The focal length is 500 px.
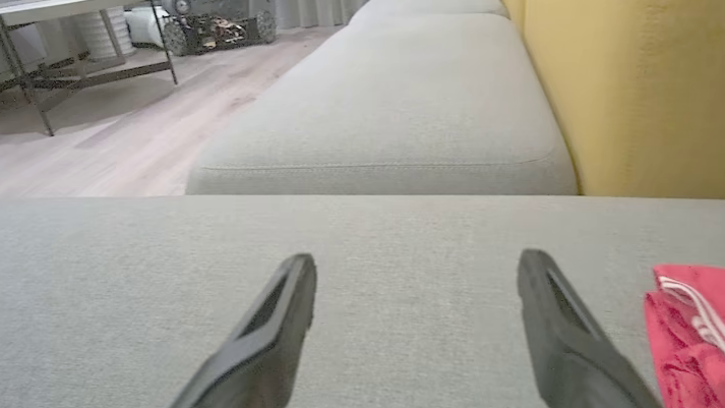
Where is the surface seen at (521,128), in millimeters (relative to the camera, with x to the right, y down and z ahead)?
(228, -108, 707)

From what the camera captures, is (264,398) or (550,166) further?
(550,166)

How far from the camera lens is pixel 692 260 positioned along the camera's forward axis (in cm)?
34.7

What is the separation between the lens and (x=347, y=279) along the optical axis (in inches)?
14.52

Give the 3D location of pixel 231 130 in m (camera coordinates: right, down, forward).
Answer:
(-0.202, -0.113, 0.806)

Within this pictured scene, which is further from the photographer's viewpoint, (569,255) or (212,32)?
(212,32)

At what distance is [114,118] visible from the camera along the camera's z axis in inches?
87.86

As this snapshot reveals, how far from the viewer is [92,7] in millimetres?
2117

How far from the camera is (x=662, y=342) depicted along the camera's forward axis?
0.273m

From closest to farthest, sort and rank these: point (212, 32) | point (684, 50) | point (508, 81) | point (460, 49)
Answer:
1. point (684, 50)
2. point (508, 81)
3. point (460, 49)
4. point (212, 32)

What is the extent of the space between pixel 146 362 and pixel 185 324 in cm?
3.6

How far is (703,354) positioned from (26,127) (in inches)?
102.47

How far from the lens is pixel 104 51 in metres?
3.278

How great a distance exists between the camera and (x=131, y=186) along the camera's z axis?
1567 millimetres

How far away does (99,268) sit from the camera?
43.3 centimetres

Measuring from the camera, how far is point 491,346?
0.292 metres

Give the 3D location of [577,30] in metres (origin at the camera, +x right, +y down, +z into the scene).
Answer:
(0.318, -0.259, 0.726)

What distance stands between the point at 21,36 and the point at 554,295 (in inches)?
129.13

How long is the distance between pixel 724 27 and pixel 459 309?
16.15 inches

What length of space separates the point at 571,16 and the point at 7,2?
2.735m

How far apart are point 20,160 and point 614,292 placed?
6.869 feet

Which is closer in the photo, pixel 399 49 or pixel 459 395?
pixel 459 395

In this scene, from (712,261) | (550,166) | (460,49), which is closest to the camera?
(712,261)
